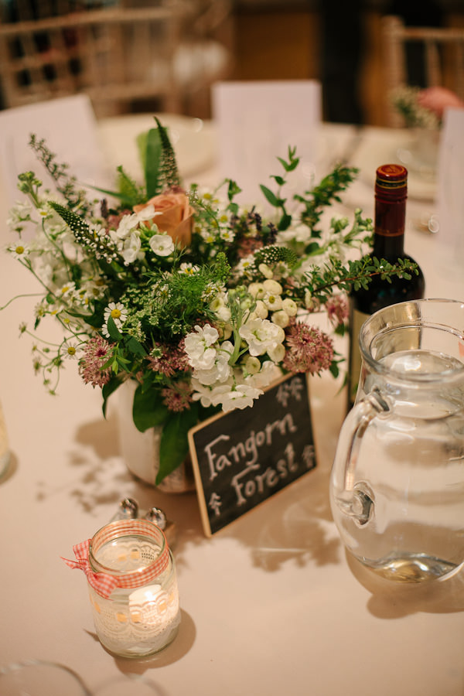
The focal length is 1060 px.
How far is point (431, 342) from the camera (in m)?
0.970
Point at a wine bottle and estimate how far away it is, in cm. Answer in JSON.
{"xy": [391, 254], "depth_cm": 103.4}
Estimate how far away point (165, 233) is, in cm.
97.7
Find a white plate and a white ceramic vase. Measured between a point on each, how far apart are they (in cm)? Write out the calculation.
White plate: at (180, 137), depth ≈ 181.3 cm
White ceramic vase: at (146, 448), depth ≈ 105.4 cm
Difference in the image plane ≈ 46.0 cm
Depth difference = 181.3 - 105.4 = 75.9 cm
Distance = √(difference in the image plane² + depth difference²) = √(46.0² + 75.9²) = 88.8 cm
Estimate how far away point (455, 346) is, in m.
0.962
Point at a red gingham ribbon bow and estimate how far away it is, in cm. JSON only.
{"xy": [92, 577], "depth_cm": 90.5}
